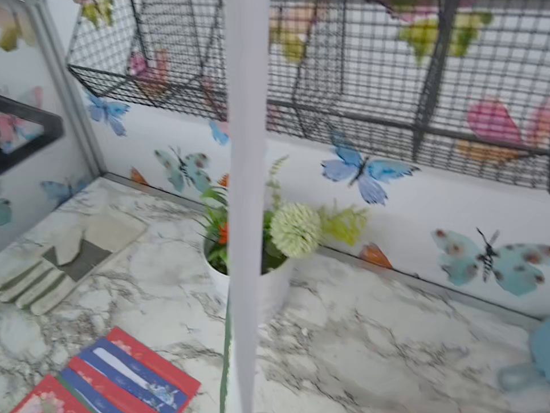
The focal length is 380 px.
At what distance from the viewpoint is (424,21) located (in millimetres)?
440

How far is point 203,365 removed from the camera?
50.2cm

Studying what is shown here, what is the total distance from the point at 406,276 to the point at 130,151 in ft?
1.971

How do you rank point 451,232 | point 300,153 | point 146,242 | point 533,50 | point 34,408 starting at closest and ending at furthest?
1. point 533,50
2. point 34,408
3. point 451,232
4. point 300,153
5. point 146,242

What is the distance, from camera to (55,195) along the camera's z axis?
83.0 cm

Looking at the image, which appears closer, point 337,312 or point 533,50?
point 533,50

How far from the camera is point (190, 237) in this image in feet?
2.286

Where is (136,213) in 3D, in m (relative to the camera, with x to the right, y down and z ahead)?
(-0.284, 0.013, 0.757)

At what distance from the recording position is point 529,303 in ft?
1.848

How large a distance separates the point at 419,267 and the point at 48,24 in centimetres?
78.2

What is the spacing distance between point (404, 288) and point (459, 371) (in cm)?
13.2

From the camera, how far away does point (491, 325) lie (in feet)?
1.791

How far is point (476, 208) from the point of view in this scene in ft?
1.748

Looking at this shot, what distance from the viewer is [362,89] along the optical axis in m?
0.494

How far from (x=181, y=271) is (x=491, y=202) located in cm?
45.9

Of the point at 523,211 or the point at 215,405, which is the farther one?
the point at 523,211

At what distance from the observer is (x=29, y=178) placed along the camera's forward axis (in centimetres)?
76.9

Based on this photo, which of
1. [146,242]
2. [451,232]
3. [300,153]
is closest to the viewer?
[451,232]

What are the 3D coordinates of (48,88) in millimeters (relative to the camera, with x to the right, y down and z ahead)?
(-474, -228, 764)

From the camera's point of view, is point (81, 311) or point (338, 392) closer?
point (338, 392)

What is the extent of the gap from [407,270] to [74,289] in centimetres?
54.7

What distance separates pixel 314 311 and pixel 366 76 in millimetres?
307

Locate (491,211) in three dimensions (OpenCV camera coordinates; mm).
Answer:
(276, 8, 526)
